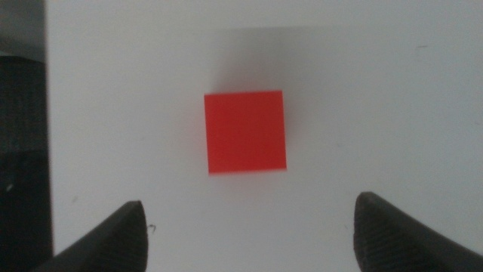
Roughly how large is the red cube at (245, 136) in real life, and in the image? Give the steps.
Real size ≈ 4.9 cm
Edge pixels: (243, 92), (247, 172)
Apparent size = √((247 - 243)² + (172 - 92)²) = 80 px
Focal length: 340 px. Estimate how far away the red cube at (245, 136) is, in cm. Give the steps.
Distance from the camera = focal length × real size / apparent size = 340 × 4.9 / 80 = 20.8 cm
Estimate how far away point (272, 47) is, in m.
0.255
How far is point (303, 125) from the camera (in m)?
0.256
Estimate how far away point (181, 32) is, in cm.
25.3
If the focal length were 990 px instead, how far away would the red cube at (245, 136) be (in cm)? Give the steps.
Distance from the camera = focal length × real size / apparent size = 990 × 4.9 / 80 = 60.6 cm
